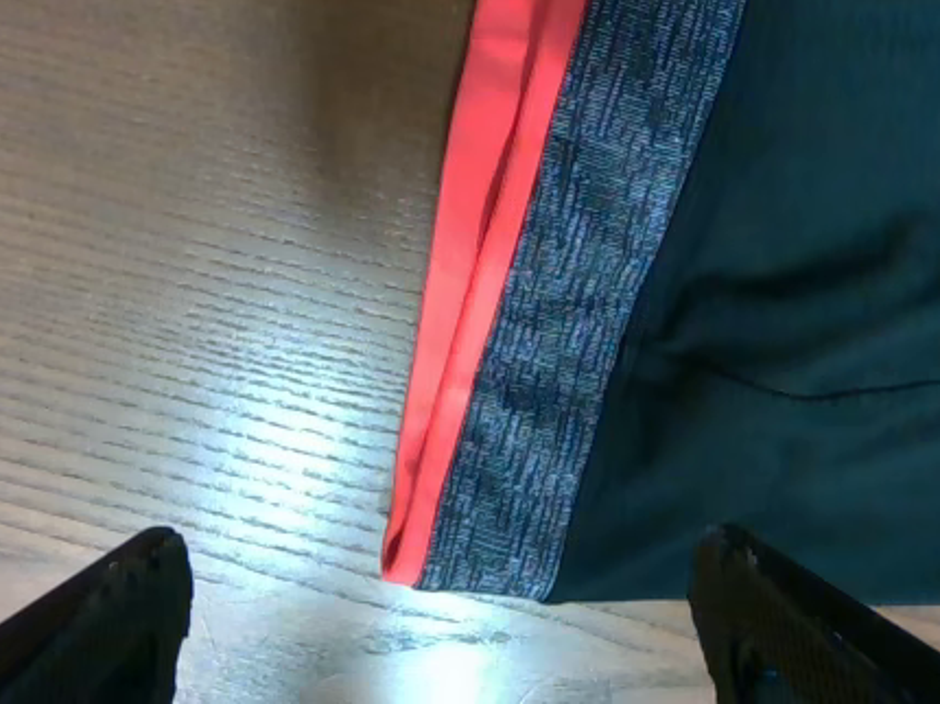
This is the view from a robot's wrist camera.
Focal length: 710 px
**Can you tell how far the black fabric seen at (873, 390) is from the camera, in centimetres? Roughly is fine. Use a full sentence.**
Relative to the camera, the black fabric seen at (873, 390) sits at a depth of 22cm.

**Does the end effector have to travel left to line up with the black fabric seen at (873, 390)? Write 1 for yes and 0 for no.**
0

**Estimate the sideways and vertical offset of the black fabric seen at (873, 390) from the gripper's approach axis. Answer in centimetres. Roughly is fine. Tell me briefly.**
Go 13cm right and 4cm down.

